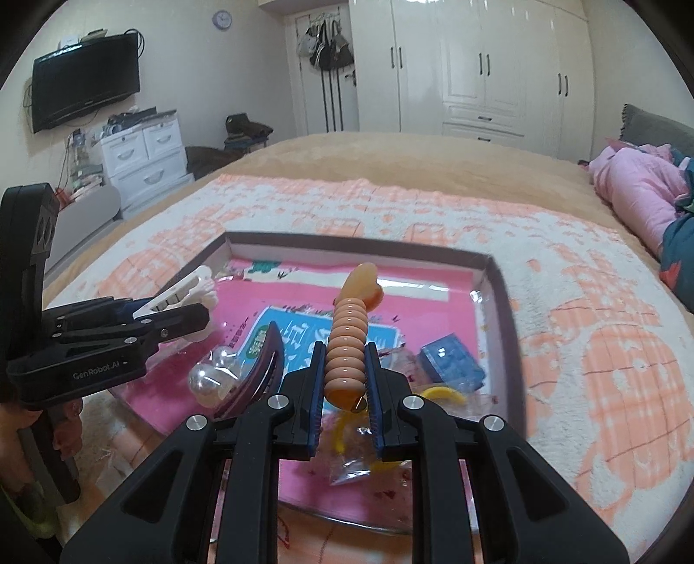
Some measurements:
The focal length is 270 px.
Q1. Say which is more distant from the camera: the spot at (306, 383) or the spot at (263, 421).
A1. spot at (306, 383)

Q2. Say which is more distant from the camera: the spot at (244, 490) or the spot at (474, 325).
A2. spot at (474, 325)

Q3. Say which is more distant from the camera: the spot at (342, 310) or the spot at (279, 172).
A3. spot at (279, 172)

Q4. Distance from the spot at (306, 383) to the spot at (420, 112), in millimetres? Number only.
A4. 2569

Q5. Where along the depth axis is the spot at (420, 112), counting from the camera, in millimetres? Number only.
A5. 1971

